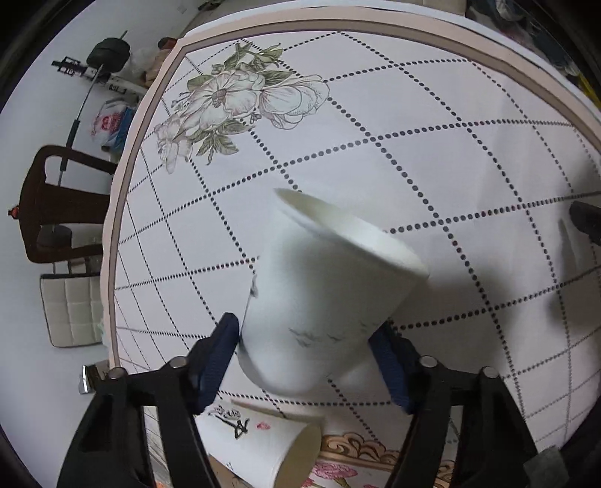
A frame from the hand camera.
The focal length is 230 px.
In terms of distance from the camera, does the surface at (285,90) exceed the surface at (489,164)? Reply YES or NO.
YES
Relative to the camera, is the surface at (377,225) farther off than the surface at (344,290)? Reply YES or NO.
YES
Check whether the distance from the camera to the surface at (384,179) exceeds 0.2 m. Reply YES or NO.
NO
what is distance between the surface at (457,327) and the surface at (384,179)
about 0.104 m
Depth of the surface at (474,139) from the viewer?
about 0.103 m
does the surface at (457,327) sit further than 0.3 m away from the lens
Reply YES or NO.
NO
